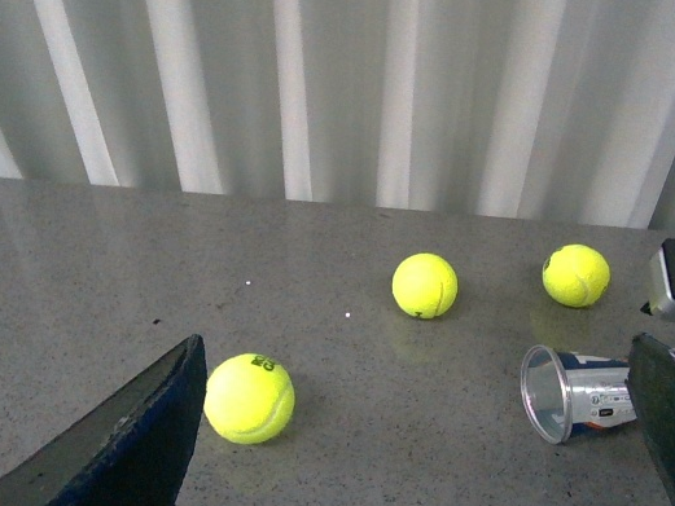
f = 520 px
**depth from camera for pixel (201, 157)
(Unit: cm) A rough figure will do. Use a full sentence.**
Along the camera's viewing axis, pixel (201, 157) is 75 cm out.

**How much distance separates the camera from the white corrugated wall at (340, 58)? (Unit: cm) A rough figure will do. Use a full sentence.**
The white corrugated wall at (340, 58) sits 66 cm from the camera.

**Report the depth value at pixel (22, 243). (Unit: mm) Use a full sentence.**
Pixel (22, 243) has a depth from the camera of 655 mm.

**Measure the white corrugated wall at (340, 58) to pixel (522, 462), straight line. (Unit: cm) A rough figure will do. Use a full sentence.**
Going straight from the white corrugated wall at (340, 58) to pixel (522, 462) covers 51 cm.

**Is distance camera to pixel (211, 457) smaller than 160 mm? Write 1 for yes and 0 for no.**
0

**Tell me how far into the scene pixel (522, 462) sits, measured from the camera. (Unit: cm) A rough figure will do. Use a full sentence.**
The estimated depth of pixel (522, 462) from the camera is 39 cm.

